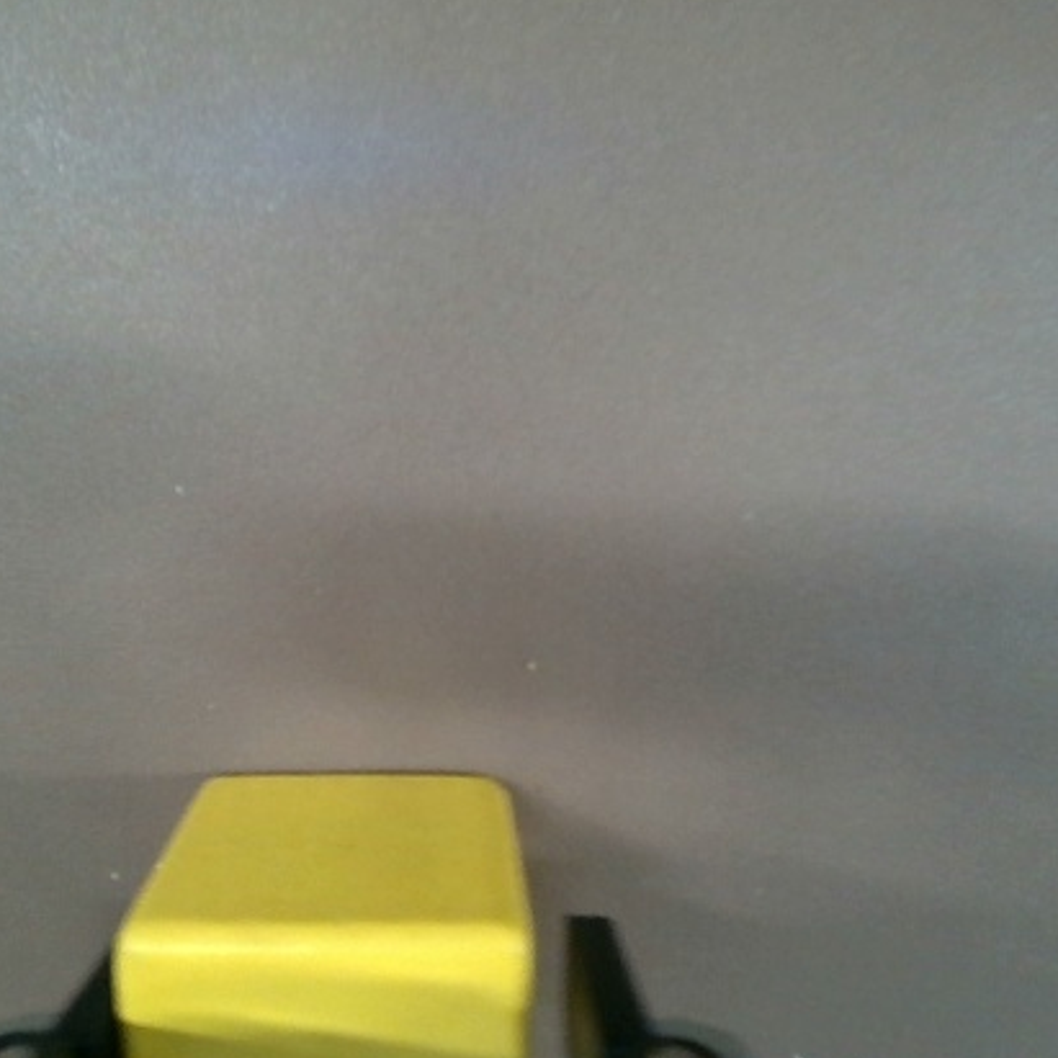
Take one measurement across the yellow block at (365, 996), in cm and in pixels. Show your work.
Actual span: about 4.7 cm
Opposite edges: (117, 996), (529, 996)
Apparent span = 529 - 117 = 412 px
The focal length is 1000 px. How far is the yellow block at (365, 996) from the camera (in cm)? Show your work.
Depth = focal length * actual span / apparent span = 1000 * 4.7 / 412 = 11.4 cm
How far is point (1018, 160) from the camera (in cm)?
14.0
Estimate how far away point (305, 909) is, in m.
0.119
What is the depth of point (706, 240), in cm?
14.3
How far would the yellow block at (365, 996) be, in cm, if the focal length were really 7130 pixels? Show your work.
Depth = focal length * actual span / apparent span = 7130 * 4.7 / 412 = 81.3 cm
